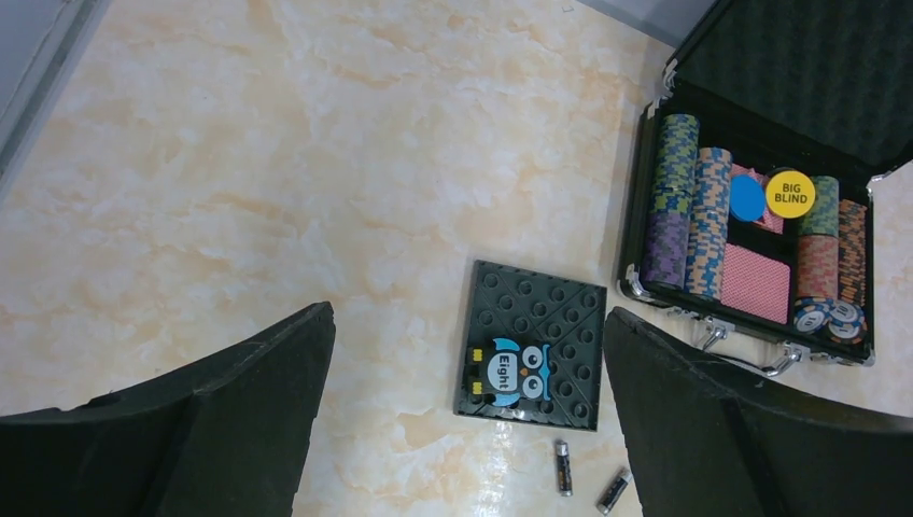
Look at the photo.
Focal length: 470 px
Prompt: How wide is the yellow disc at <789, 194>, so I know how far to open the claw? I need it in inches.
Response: The yellow disc at <789, 194>: about 2.0 in.

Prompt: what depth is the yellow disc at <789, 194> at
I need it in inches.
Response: It's about 19.4 in away.

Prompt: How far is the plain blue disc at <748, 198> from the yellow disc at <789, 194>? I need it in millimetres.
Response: About 50 mm, straight-line.

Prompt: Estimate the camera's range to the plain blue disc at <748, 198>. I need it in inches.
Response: The depth is 19.1 in.

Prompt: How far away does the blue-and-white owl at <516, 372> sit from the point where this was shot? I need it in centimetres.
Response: The camera is 37.0 cm from the blue-and-white owl at <516, 372>.

